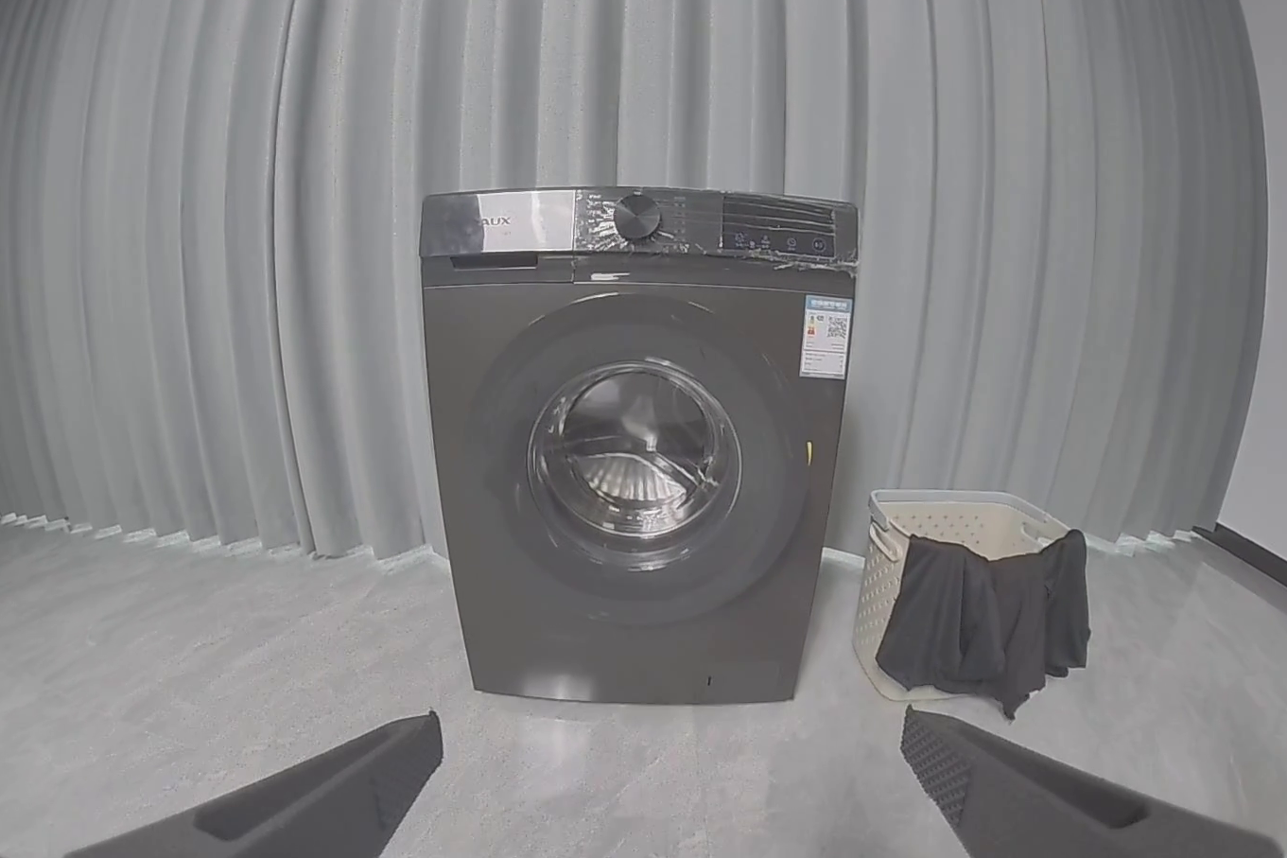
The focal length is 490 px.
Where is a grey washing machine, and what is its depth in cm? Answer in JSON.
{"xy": [639, 355], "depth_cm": 65.6}
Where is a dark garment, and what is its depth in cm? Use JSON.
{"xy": [980, 627], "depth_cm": 71.8}
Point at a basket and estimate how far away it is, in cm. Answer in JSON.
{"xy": [986, 521], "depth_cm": 98.7}
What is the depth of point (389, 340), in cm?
118.1
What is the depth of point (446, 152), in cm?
101.5
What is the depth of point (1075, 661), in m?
0.72
